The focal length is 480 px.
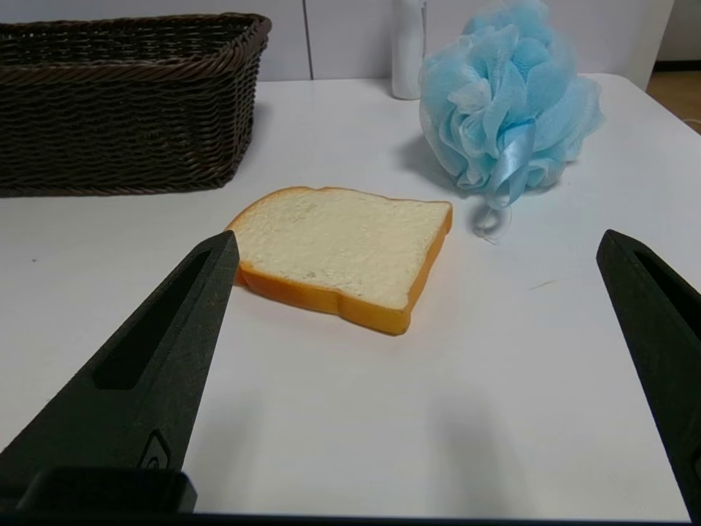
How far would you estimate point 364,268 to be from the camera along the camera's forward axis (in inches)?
10.64

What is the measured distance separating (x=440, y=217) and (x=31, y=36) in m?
0.466

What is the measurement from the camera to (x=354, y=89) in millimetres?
587

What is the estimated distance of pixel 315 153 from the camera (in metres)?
0.449

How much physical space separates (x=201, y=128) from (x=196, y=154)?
23mm

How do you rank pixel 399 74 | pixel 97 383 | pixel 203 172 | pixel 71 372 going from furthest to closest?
pixel 399 74, pixel 203 172, pixel 71 372, pixel 97 383

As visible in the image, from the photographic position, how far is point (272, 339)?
0.262 metres

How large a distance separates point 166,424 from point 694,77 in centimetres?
338.7

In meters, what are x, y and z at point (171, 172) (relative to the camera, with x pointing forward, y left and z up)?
(0.391, 0.143, 0.073)

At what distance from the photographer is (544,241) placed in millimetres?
321

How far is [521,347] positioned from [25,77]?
0.367 metres

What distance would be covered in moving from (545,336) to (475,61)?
7.88 inches

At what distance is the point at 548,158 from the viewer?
0.345 meters

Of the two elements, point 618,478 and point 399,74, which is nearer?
point 618,478

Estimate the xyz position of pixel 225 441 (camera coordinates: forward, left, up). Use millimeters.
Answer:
(214, 56, -80)

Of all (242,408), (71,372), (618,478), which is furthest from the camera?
(71,372)

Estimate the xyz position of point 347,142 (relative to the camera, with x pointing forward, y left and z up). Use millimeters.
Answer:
(467, 3, 118)

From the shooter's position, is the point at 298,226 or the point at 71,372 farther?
the point at 298,226

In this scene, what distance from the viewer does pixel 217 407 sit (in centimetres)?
23.0

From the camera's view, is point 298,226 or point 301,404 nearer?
point 301,404

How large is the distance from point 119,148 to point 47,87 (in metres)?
0.059

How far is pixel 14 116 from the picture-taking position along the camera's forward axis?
14.16 inches

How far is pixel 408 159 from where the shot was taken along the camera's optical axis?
42.9 cm
